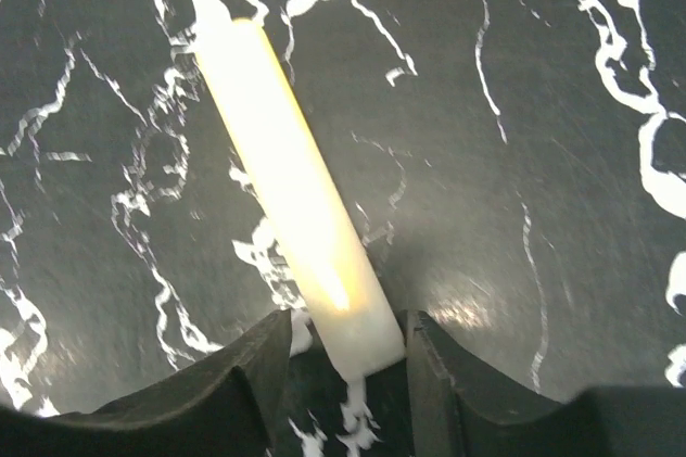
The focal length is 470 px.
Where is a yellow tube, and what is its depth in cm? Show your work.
Position in the image: (242, 73)
Edges: (262, 205), (329, 175)
Size in pixels = √((329 - 262)² + (205 - 175)²) = 73 px
Physical size ≈ 2.4 cm
Distance from the camera = focal length × physical size / size in pixels = 470 × 2.4 / 73 = 15.5 cm
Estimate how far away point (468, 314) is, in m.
0.155
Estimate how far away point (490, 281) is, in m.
0.156
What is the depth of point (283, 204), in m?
0.148
